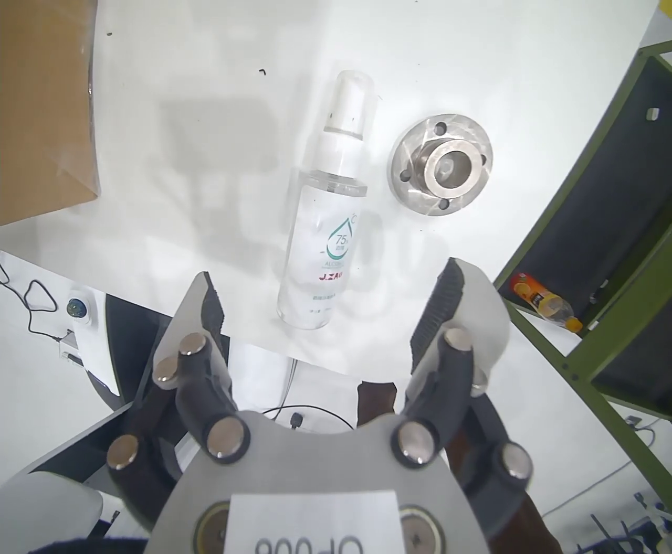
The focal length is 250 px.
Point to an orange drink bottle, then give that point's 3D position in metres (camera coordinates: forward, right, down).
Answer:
(546, 303), at (0.598, 0.556, 0.083)

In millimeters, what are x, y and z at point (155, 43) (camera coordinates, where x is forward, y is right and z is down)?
(137, -99, -134)

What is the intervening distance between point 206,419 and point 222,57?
179 mm

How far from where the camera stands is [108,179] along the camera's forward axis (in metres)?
0.174

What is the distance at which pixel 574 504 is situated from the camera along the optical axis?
1.256 metres

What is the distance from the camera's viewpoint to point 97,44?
0.139 metres

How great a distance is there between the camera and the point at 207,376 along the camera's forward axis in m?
0.073

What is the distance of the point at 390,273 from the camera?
7.13 inches

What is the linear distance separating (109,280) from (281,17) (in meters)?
0.234

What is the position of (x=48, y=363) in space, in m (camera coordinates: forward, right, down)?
(1.138, -1.341, 0.453)

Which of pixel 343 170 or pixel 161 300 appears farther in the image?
pixel 161 300

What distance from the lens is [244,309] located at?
20.7cm

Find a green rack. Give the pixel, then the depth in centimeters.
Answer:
(594,253), 64.1 centimeters

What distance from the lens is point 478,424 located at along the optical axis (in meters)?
0.067

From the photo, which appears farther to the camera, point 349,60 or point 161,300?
point 161,300

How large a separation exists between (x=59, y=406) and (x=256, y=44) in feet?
6.481

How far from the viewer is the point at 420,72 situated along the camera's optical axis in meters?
0.132

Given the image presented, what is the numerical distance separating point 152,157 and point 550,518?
2.458 metres

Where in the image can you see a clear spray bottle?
(327, 219)

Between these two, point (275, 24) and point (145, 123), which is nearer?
point (275, 24)

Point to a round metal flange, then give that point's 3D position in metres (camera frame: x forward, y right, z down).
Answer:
(440,164), at (0.144, 0.067, -0.062)
